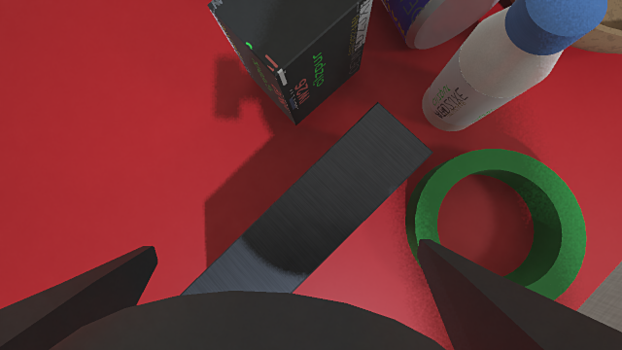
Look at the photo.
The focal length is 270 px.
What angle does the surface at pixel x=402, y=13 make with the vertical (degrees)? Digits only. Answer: 6
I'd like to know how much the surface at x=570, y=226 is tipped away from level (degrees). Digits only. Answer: 0
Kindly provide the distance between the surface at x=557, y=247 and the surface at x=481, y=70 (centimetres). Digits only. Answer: 13
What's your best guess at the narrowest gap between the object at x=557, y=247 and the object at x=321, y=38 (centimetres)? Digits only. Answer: 10
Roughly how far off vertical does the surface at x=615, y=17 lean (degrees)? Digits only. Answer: 90
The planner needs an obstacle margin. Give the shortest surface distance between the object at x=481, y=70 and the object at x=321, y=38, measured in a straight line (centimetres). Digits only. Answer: 5
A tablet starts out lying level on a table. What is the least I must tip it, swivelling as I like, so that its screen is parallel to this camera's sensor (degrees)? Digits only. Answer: 9
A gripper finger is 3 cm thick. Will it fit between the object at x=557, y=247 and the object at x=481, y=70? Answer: No
